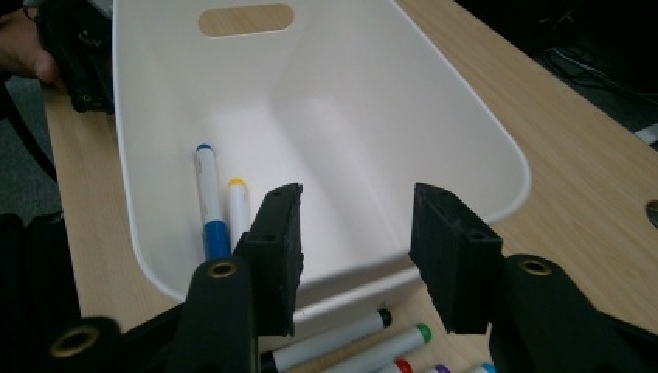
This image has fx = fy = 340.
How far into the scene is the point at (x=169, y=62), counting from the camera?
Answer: 28.4 cm
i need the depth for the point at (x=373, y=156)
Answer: 32.1 cm
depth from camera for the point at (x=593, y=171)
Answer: 37.1 cm
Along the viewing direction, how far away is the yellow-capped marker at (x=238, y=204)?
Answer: 28.2 cm
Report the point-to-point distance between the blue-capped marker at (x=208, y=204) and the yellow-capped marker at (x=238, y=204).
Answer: 2.3 cm
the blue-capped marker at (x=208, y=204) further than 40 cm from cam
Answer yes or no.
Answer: no
